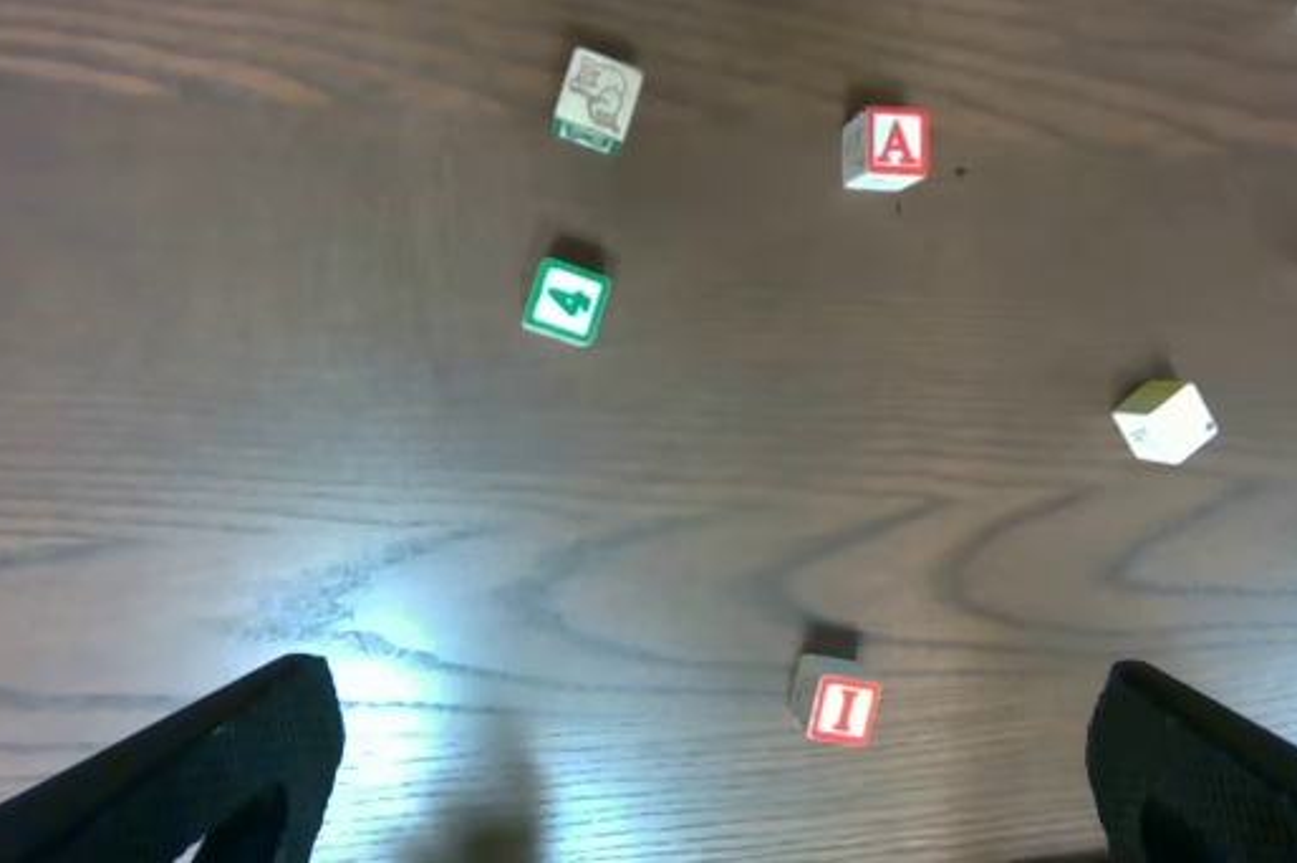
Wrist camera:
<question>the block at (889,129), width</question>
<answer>3.8 cm.</answer>
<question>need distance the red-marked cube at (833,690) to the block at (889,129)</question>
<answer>25.3 cm.</answer>
